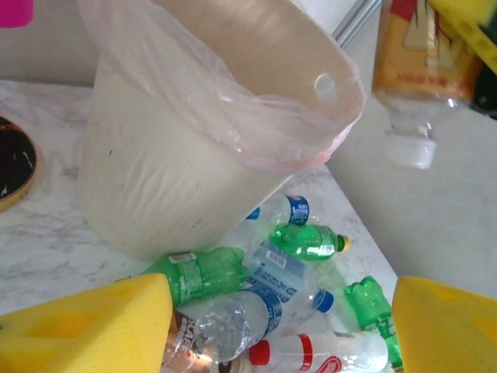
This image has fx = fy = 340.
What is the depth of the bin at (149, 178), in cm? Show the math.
True size ≈ 27.0 cm
Opposite edges: (88, 119), (361, 113)
Size in the image = sqrt((361 - 88)^2 + (119 - 113)^2) = 273 px
Distance from the camera = focal length * true size / size in the image = 340 * 27.0 / 273 = 33.6 cm
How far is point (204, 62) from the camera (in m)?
0.223
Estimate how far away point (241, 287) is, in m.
0.467
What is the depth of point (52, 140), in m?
0.469
